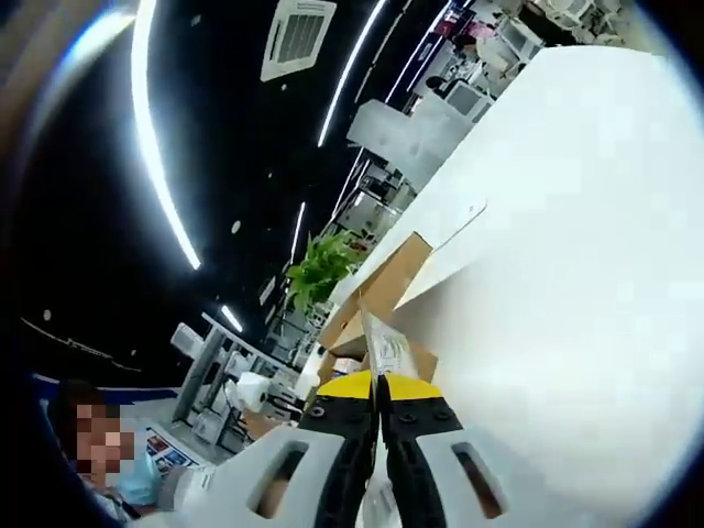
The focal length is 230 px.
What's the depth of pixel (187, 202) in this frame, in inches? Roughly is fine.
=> 70
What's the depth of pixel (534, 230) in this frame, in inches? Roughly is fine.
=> 11
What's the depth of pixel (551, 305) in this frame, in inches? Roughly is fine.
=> 8
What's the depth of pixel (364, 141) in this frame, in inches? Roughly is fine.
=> 189
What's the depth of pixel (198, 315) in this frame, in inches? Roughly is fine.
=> 114
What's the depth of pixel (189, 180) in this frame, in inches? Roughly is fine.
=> 65
